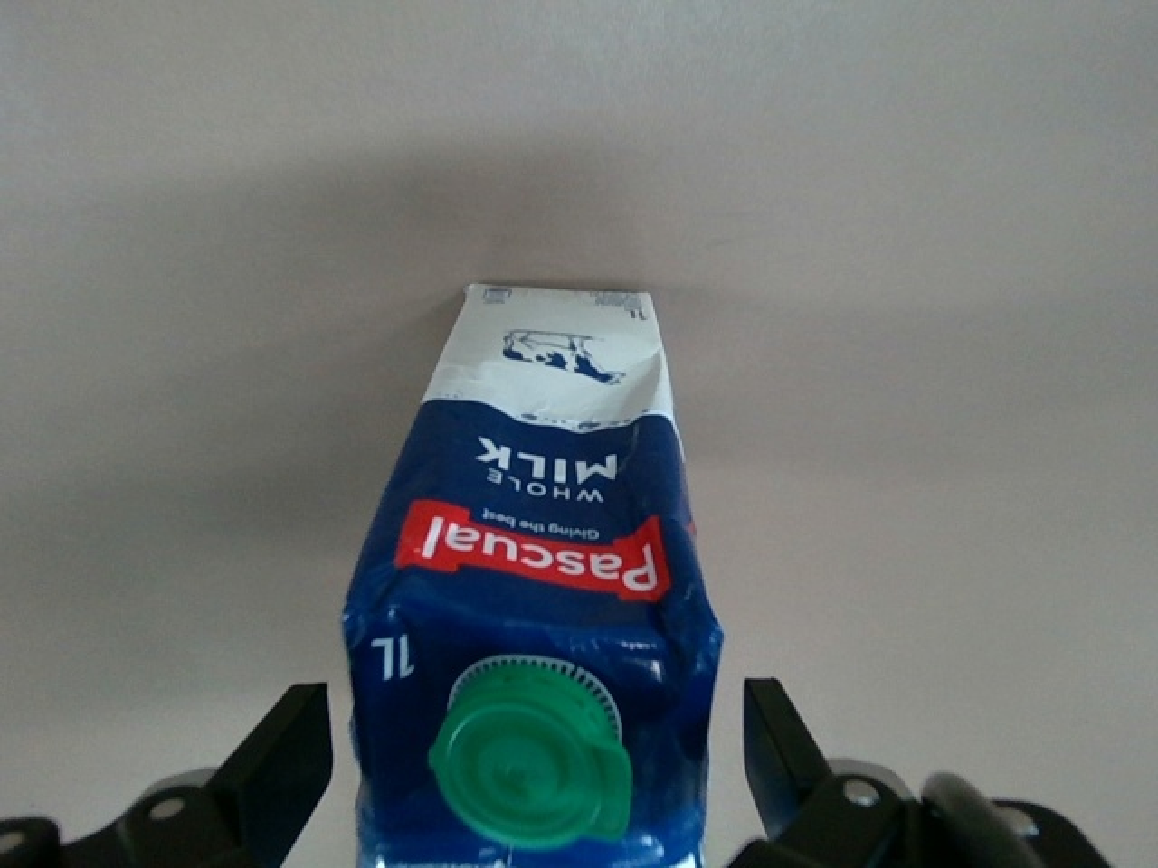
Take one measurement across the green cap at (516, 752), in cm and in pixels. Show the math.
True size ≈ 3.3 cm
Edges: (431, 752), (626, 752)
Apparent size = 626 - 431 = 195 px
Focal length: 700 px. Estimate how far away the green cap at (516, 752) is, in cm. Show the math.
Depth = focal length · true size / apparent size = 700 · 3.3 / 195 = 11.8 cm
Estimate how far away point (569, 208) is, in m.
0.273
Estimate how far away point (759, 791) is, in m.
0.135
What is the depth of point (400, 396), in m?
0.305
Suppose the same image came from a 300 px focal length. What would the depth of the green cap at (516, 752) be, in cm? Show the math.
Depth = focal length · true size / apparent size = 300 · 3.3 / 195 = 5.1 cm
